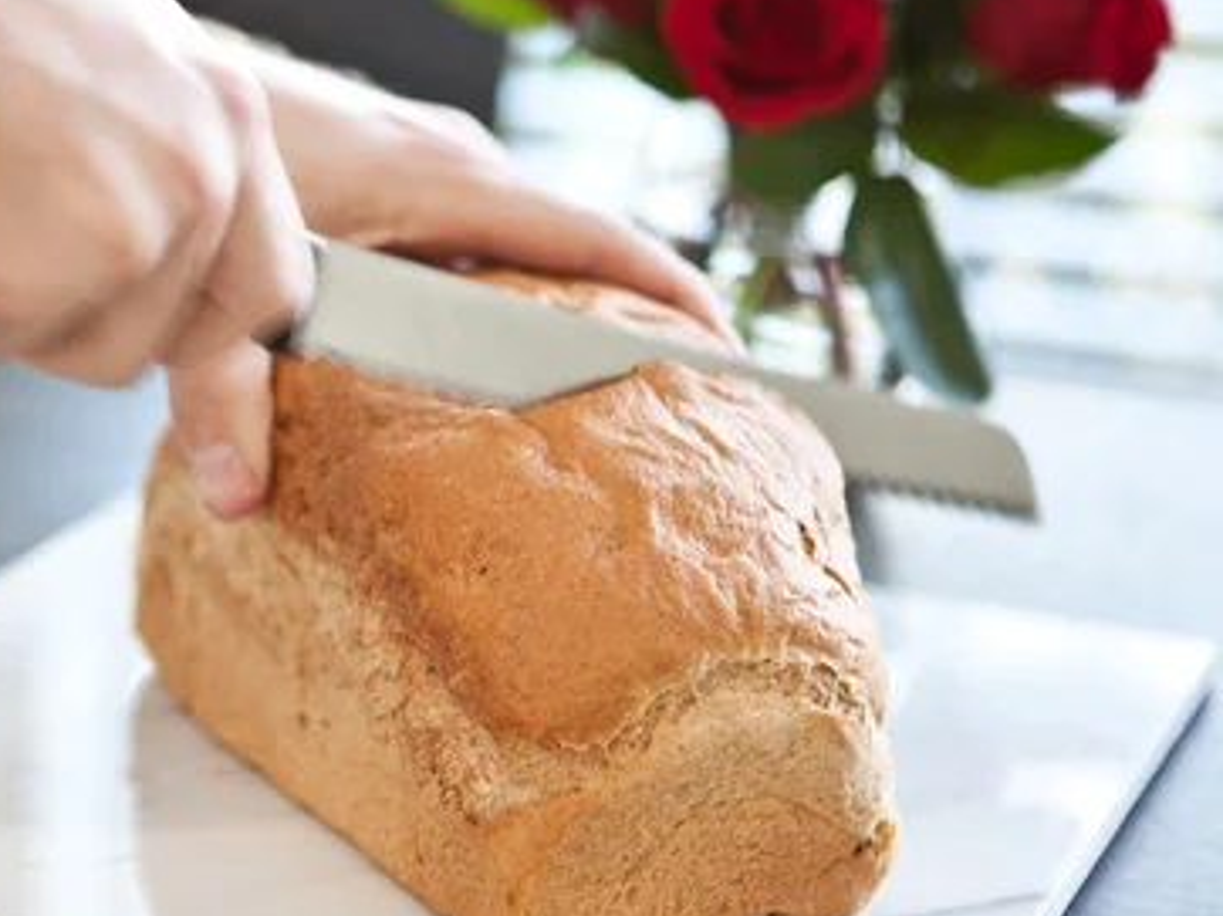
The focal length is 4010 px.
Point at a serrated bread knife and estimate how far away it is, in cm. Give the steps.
Location: (603, 349)
Edges: (312, 302), (1028, 471)
Span in pixels = √((1028 - 312)² + (471 - 302)²) = 736 px
Real span ≈ 18.3 cm
Distance from the camera = focal length × real span / span in pixels = 4010 × 18.3 / 736 = 99.7 cm
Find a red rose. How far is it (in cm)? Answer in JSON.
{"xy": [775, 28], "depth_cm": 122.3}
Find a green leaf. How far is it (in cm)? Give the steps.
Location: (913, 288)
Edges: (863, 177), (964, 400)
Span in pixels = √((964 - 863)² + (400 - 177)²) = 245 px
Real span ≈ 7.8 cm
Distance from the camera = focal length × real span / span in pixels = 4010 × 7.8 / 245 = 127.7 cm
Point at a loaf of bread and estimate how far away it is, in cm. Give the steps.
Location: (548, 650)
Edges: (150, 501), (886, 779)
Span in pixels = √((886 - 150)² + (779 - 501)²) = 787 px
Real span ≈ 18.8 cm
Distance from the camera = focal length × real span / span in pixels = 4010 × 18.8 / 787 = 95.8 cm
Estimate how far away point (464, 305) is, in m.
0.991
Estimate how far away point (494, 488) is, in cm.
96.7
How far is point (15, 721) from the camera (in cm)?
107.1
